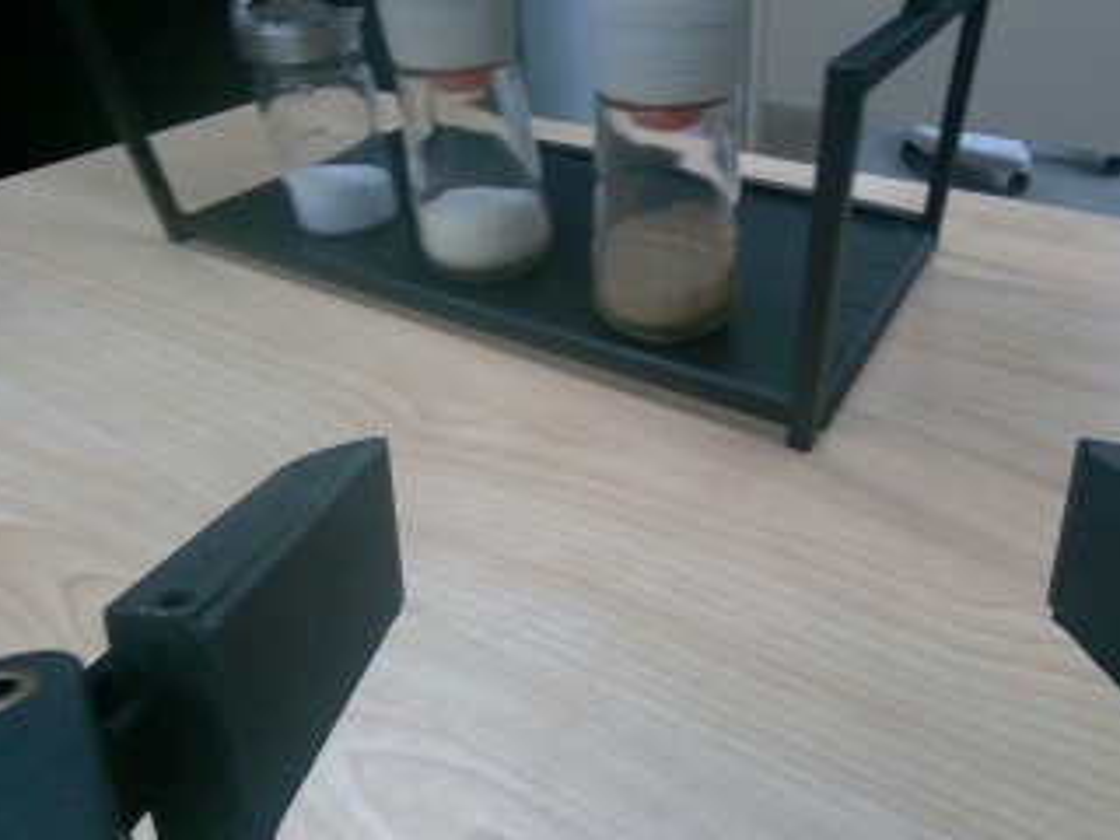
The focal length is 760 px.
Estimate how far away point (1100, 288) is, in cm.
37.6
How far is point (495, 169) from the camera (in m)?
0.350
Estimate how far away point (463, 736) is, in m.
0.196
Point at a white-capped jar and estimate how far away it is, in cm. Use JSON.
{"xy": [670, 183], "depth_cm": 29.4}
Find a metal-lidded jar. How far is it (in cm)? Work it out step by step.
Pixel: (316, 120)
Edges: (263, 124), (379, 97)
Size in the image = sqrt((379 - 263)^2 + (124 - 97)^2) = 119 px
True size: about 6.2 cm
Depth = focal length * true size / size in the image = 760 * 6.2 / 119 = 39.6 cm
